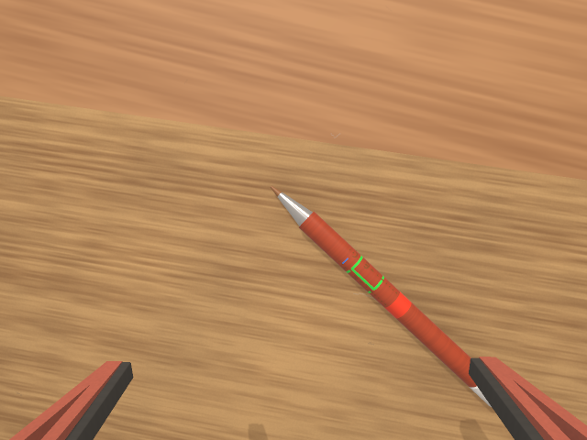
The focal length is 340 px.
The camera's distance to the pen at (382, 290) comes out to 15.3 cm.
The point at (206, 251) has a depth from the camera of 16.9 cm.
Along the camera's viewing axis, the point at (534, 104) is 15.9 cm out.
